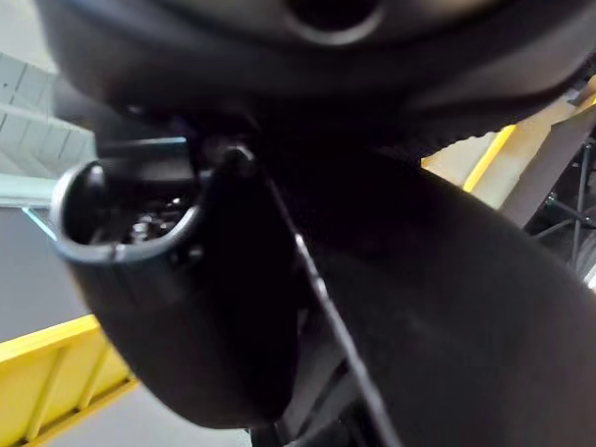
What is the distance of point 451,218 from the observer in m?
0.063

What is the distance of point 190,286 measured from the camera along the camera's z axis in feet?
0.164

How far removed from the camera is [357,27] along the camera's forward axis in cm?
4.4

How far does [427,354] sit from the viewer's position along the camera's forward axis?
4.5 centimetres

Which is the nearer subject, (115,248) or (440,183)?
(115,248)

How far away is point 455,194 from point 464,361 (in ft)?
0.129

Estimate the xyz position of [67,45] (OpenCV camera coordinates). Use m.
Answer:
(-0.039, -0.030, 0.050)

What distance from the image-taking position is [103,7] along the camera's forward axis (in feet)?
0.150

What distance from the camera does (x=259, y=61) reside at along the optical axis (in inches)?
1.88

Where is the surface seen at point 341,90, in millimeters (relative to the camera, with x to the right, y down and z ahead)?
(7, -23, 51)

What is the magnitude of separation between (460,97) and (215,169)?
0.047 meters

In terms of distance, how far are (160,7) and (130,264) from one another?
0.125ft

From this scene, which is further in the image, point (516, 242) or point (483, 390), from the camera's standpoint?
point (516, 242)

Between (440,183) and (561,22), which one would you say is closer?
(561,22)

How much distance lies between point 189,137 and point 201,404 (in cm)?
5.5

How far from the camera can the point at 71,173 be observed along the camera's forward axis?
62mm

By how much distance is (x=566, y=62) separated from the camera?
2.00 inches

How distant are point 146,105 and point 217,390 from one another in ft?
0.189

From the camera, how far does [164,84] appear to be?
5.2 centimetres

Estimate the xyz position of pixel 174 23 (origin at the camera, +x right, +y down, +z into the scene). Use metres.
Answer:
(-0.018, -0.030, 0.045)
